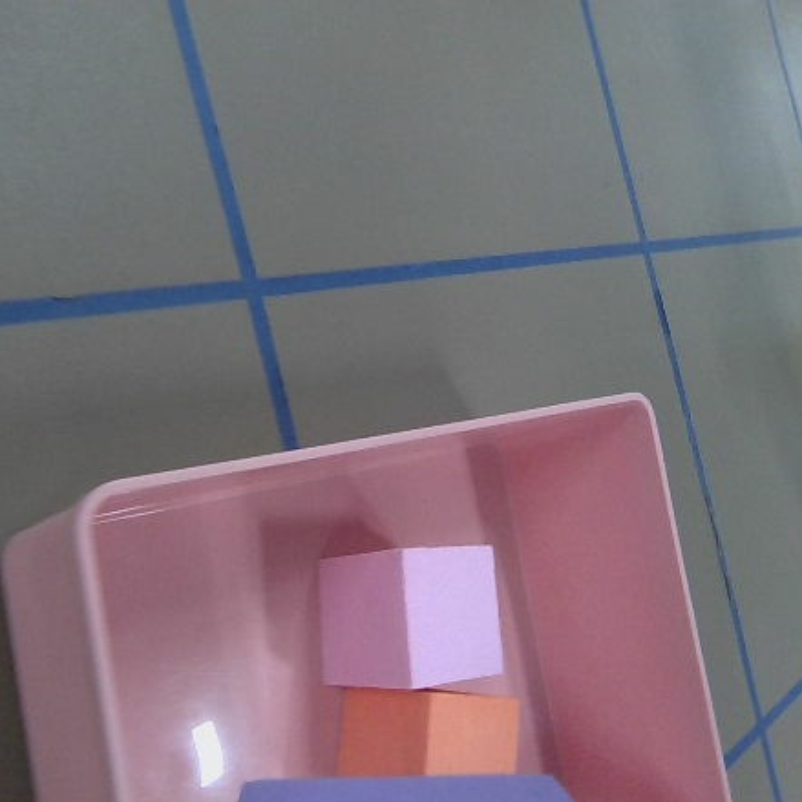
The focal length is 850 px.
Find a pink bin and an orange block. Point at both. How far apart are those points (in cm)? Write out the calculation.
Pink bin: pixel (163, 616), depth ≈ 34.8 cm
Orange block: pixel (395, 731), depth ≈ 36.9 cm
Offset in the image plane ≈ 11.1 cm
Depth offset = 36.9 − 34.8 = 2.1 cm
Straight-line distance = √(offset in the image plane² + depth offset²) = √(11.1² + 2.1²) = 11.3 cm
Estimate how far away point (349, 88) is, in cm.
47.4
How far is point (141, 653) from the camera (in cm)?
33.9
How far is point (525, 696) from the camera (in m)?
0.48
